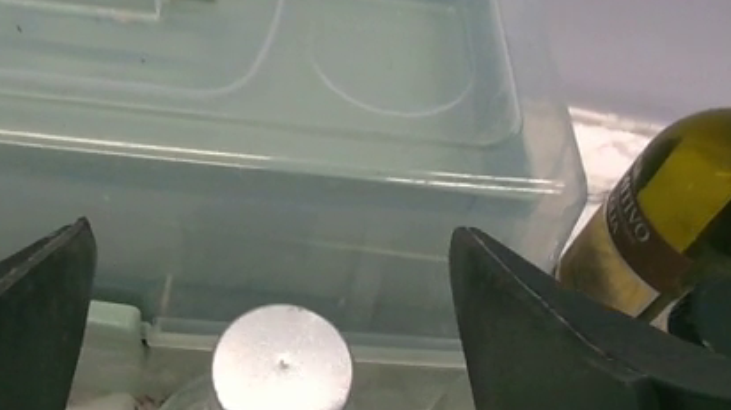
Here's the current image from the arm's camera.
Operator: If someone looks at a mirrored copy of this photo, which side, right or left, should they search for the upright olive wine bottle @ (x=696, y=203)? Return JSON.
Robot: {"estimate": "left"}
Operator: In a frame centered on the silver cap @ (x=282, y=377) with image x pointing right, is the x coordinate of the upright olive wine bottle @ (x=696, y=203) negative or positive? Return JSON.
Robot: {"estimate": "positive"}
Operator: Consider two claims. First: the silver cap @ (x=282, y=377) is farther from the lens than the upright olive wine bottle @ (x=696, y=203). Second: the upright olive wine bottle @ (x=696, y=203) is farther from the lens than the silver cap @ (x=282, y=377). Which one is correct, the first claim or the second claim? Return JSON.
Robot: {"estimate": "the second claim"}
